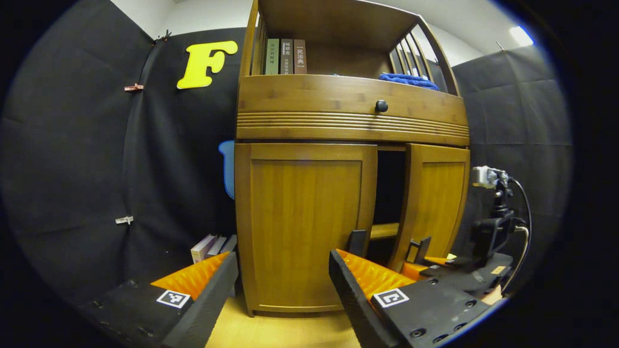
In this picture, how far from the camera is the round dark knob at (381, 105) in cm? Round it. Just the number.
34
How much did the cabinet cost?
I can't tell its price from the photo.
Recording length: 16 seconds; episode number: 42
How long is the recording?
16 seconds
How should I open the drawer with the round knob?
Grip the knob and pull it straight out gently.
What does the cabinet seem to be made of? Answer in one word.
Wood
